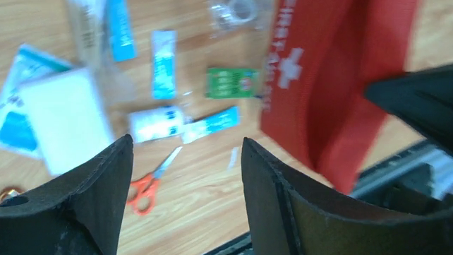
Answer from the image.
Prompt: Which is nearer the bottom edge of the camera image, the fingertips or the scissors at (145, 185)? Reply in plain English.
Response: The scissors at (145, 185) is nearer the bottom of the camera image than the fingertips.

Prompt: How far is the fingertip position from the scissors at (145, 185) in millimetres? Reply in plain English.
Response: The distance from the fingertips to the scissors at (145, 185) is 223 millimetres.

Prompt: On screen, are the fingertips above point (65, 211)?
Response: Yes.

